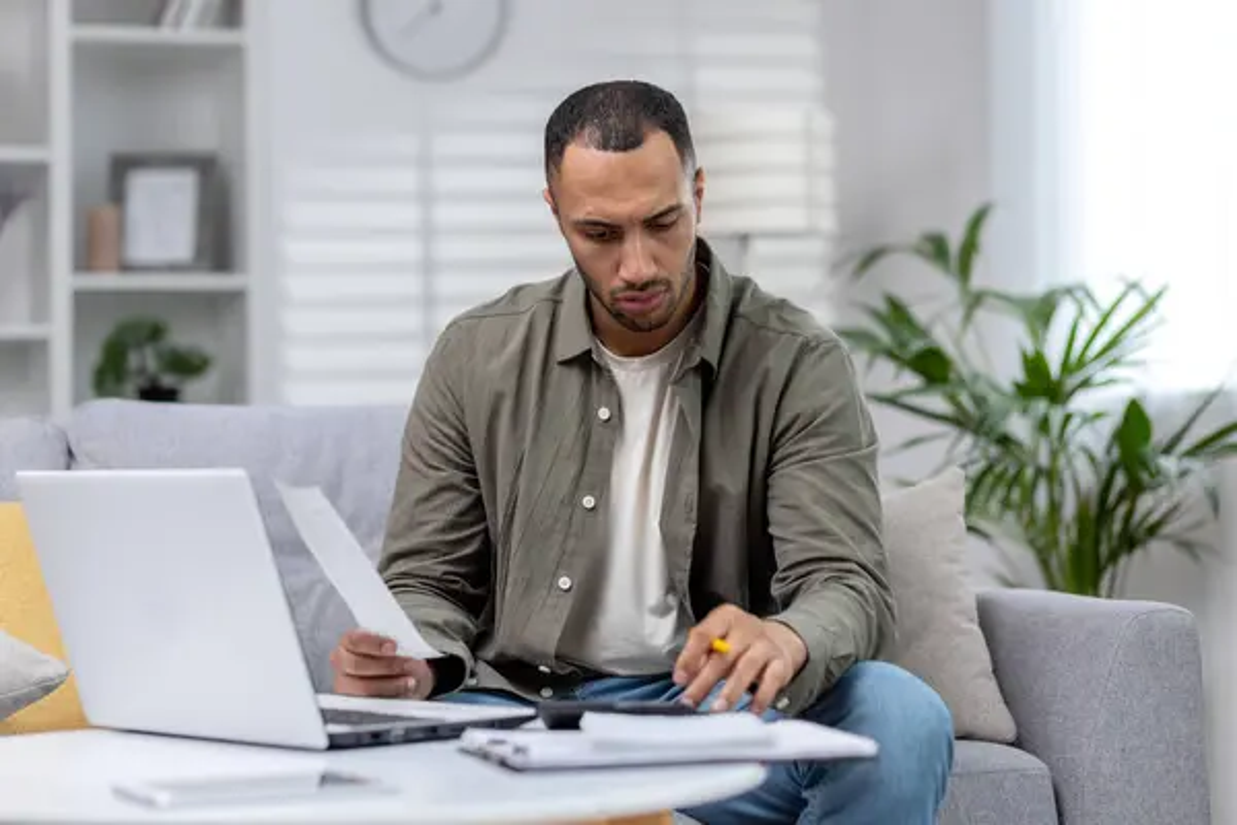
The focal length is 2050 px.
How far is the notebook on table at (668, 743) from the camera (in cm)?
139.3
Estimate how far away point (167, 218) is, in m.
4.094
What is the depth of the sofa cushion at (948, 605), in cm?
249.8
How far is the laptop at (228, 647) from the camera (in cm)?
151.6
